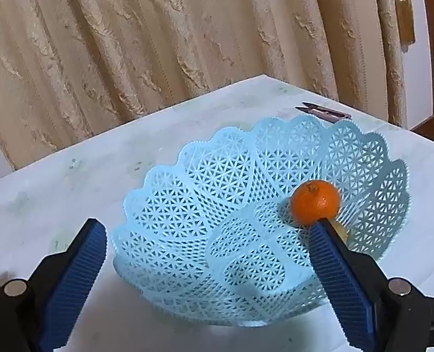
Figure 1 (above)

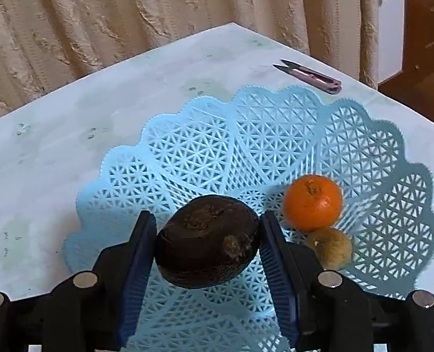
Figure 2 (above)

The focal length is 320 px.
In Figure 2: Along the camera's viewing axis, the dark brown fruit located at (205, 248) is 105 mm out.
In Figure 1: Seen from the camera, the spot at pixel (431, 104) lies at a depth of 1261 mm.
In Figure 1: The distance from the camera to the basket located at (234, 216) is 289 mm.
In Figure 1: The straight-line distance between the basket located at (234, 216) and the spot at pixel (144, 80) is 596 mm.
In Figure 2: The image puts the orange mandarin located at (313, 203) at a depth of 186 mm.
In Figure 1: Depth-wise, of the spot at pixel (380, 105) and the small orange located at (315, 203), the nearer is the small orange located at (315, 203).
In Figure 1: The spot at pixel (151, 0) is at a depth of 632 mm.
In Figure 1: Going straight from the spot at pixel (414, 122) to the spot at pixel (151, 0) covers 1250 mm.
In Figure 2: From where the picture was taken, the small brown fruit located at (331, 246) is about 171 mm away.
